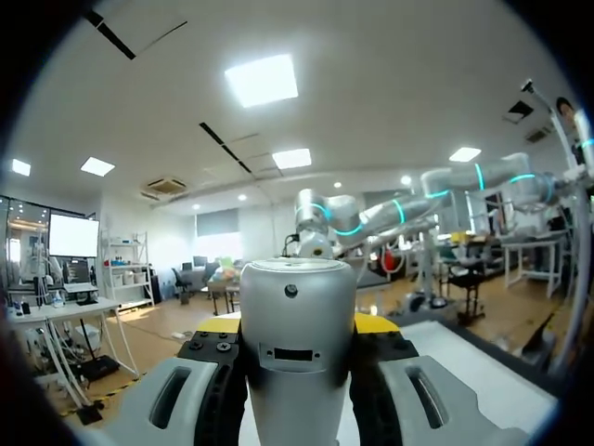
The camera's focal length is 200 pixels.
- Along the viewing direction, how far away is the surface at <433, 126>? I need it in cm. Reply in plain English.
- Around 219 cm.
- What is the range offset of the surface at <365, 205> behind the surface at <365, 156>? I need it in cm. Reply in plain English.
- The surface at <365, 205> is 176 cm farther back.
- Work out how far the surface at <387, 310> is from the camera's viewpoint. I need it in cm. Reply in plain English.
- About 253 cm from the camera.
